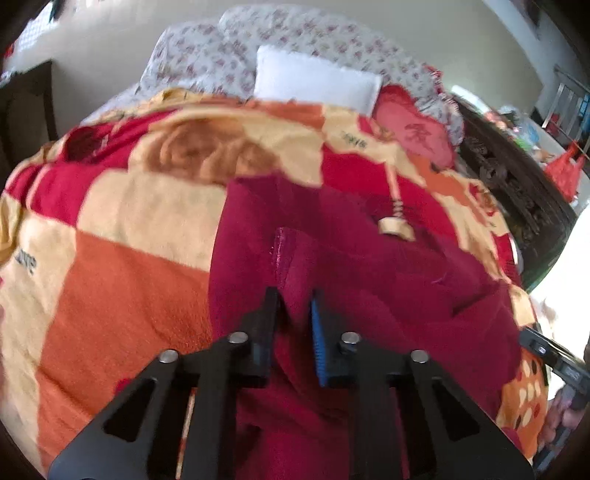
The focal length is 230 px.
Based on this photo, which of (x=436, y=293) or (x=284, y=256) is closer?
(x=284, y=256)

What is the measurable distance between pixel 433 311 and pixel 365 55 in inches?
32.89

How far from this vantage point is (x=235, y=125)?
0.866 ft

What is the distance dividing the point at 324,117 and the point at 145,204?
0.353 meters

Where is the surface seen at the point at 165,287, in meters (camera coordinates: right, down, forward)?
(-0.095, 0.035, 0.149)

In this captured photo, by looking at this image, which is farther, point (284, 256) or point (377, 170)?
point (377, 170)

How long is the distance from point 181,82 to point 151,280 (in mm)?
734

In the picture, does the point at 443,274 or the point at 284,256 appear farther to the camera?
the point at 443,274

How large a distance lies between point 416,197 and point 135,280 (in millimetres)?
412

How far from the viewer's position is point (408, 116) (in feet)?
2.143

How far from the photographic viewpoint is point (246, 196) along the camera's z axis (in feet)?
0.479

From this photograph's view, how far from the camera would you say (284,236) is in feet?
0.421

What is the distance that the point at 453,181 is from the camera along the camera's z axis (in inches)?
19.29

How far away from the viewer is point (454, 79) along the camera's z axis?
32.83 inches

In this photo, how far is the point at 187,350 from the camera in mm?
139

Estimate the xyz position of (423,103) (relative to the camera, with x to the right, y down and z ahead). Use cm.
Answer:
(55.0, -57.5, 70.5)

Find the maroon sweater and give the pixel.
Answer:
[368, 280]

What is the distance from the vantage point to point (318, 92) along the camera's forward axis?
1.801 feet
